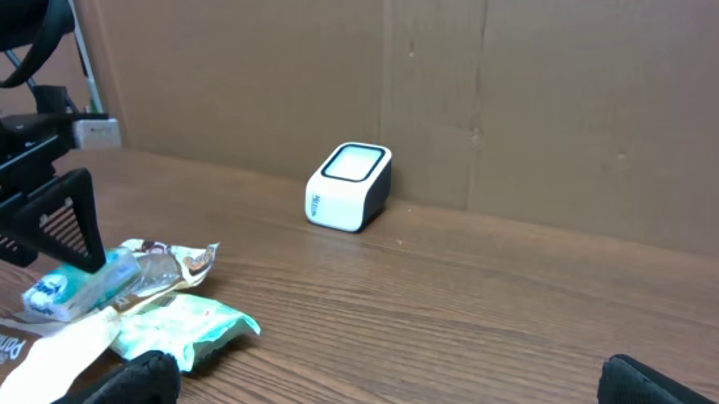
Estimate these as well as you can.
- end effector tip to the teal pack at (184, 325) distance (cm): 31.0
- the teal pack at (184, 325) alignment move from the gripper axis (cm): 17.6 left and 15.2 down
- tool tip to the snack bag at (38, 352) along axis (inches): 6.5
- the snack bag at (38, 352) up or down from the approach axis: down
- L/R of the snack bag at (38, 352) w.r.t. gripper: left
